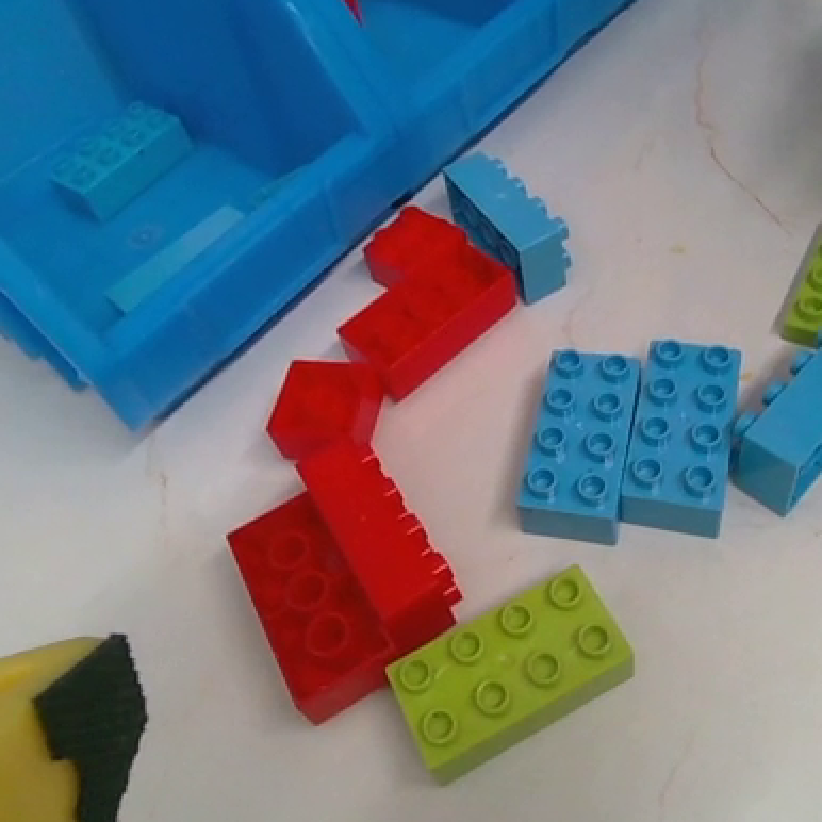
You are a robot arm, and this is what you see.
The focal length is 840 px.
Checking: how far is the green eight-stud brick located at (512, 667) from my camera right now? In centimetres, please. 23.2 cm
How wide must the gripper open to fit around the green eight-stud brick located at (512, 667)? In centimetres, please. 3.4 cm
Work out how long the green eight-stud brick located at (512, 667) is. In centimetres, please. 6.3 cm
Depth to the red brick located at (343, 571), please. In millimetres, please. 256 mm
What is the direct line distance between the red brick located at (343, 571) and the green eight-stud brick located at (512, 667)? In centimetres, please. 6.0 cm
